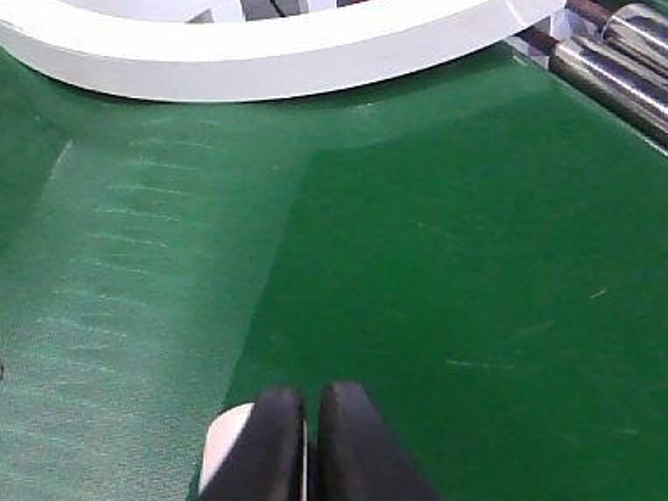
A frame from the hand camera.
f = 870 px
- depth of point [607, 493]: 32.6 cm
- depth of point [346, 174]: 47.4 cm
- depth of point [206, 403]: 38.5 cm
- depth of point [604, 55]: 51.5 cm
